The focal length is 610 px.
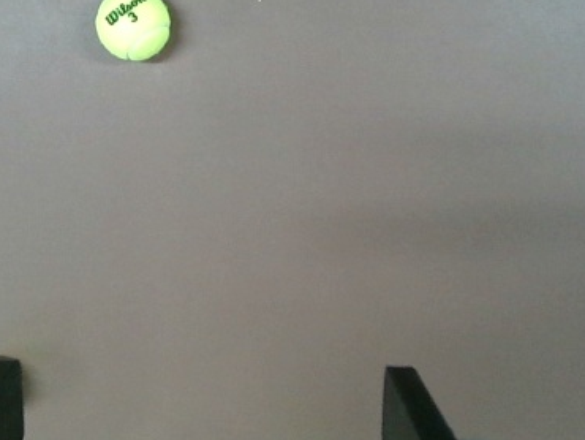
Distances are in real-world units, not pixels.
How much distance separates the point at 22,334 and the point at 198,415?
8.36 inches

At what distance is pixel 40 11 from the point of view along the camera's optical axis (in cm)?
57.3

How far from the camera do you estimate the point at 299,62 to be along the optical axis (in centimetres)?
60.1

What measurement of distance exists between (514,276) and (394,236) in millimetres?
135

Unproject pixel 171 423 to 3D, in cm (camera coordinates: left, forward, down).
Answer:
(13.6, 69.4, 22.6)

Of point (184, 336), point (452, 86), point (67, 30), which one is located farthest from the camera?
point (184, 336)

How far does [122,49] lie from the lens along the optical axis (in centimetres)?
53.8

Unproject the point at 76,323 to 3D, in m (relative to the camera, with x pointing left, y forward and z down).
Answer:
(0.234, 0.658, 0.112)

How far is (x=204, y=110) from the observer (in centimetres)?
60.7

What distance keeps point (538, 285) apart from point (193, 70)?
42.5 cm

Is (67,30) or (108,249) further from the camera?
(108,249)

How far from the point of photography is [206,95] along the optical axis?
23.77 inches

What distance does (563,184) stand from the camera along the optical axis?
65.0 cm

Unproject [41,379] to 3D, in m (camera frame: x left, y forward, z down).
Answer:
(0.278, 0.672, 0.176)

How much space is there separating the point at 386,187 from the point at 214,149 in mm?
181

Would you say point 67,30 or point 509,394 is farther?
point 509,394

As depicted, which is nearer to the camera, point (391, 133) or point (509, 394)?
point (391, 133)

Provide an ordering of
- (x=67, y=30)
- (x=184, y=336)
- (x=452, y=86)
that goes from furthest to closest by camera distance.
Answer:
1. (x=184, y=336)
2. (x=452, y=86)
3. (x=67, y=30)

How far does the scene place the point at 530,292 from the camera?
2.223 feet

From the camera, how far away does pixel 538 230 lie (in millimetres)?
661

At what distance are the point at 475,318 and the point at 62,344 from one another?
446mm

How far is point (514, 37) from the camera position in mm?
610

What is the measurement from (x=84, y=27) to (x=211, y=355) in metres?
0.37
